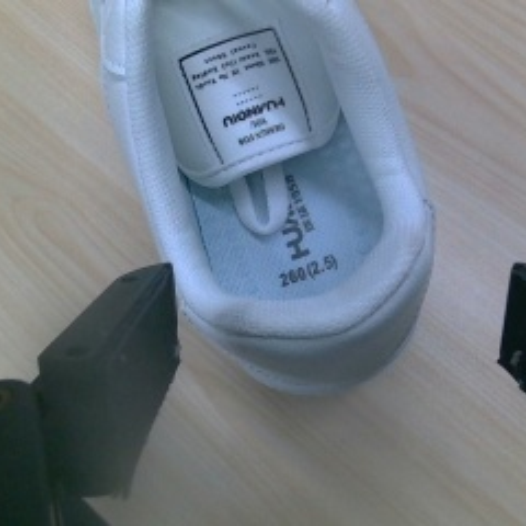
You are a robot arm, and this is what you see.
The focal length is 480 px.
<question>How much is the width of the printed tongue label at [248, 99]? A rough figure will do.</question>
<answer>roughly 0.03 m</answer>
